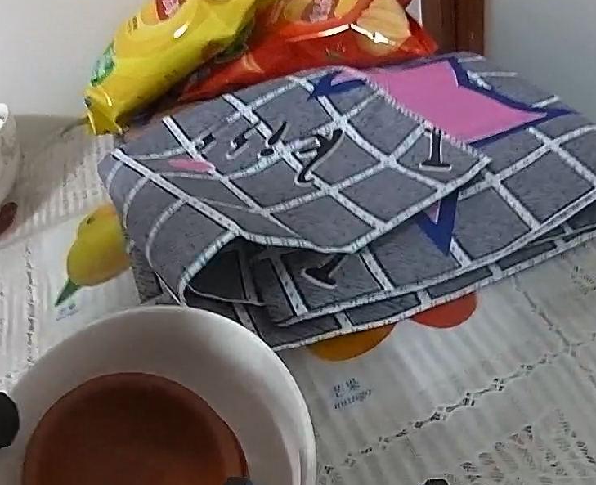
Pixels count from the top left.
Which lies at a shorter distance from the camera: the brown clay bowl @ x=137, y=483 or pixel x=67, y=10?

the brown clay bowl @ x=137, y=483

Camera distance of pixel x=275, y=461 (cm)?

14.3 cm

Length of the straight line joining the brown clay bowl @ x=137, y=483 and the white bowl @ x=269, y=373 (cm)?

5.6 cm

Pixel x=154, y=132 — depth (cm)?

30.6 cm

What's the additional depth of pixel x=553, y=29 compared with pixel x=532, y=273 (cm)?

18.7 cm

